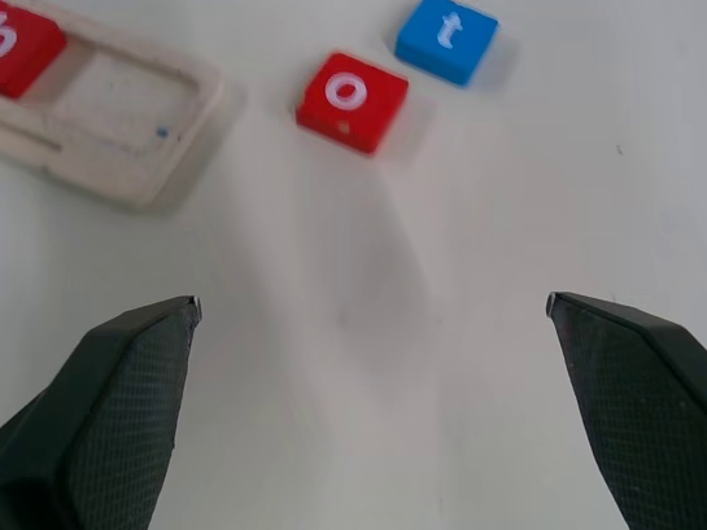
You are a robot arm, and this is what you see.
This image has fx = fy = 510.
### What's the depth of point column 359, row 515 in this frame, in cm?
Roughly 13.5 centimetres.

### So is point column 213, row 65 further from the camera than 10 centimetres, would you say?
Yes.

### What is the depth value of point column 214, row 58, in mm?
Roughly 190 millimetres.

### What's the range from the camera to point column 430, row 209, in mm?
Roughly 175 millimetres.

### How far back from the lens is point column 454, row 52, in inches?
Roughly 7.3 inches.

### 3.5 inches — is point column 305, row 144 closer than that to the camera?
No.

